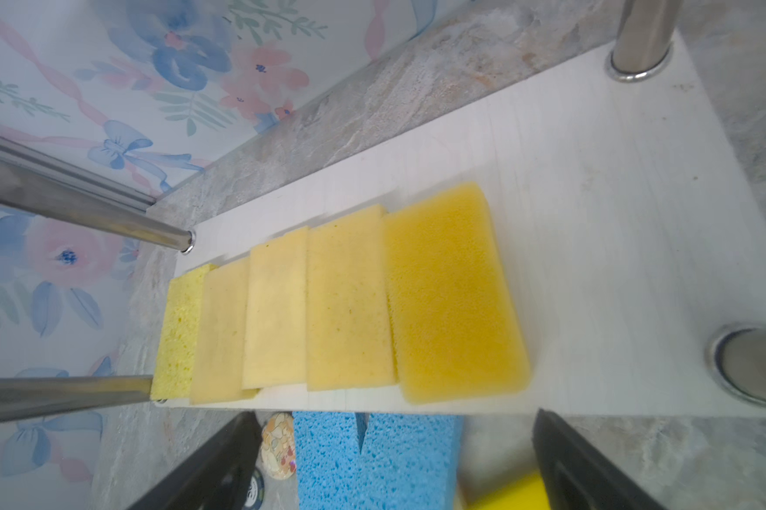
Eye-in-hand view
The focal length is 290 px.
Relative to where the gripper currently aims, the blue sponge at (390,477) lies 0.2 cm to the left and 14.0 cm down.
Relative to where the gripper currently aims, the post at (641,55) lies 13.7 cm to the right and 11.0 cm up.
The blue sponge at (390,477) is at a depth of 21.3 cm.
Relative to the end effector, the pale yellow sponge at (457,340) falls on the right.
The remaining forward travel before the fingers are even with the pale yellow sponge at (457,340) is 6.0 cm.
The gripper's remaining advance to be level with the post at (641,55) is 12.8 cm.
